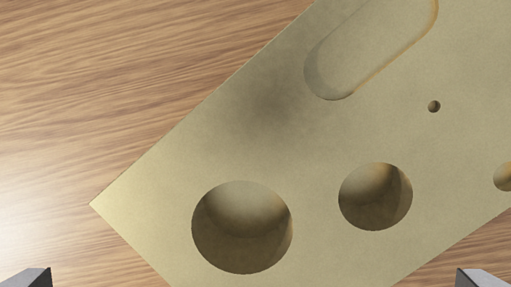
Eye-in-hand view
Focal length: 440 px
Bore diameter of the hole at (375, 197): 35 mm
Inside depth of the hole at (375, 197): 34 mm
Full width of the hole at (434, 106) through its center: 6 mm
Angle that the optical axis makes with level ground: 77°
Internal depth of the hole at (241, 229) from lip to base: 43 mm
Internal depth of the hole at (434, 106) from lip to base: 6 mm
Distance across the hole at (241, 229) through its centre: 51 mm
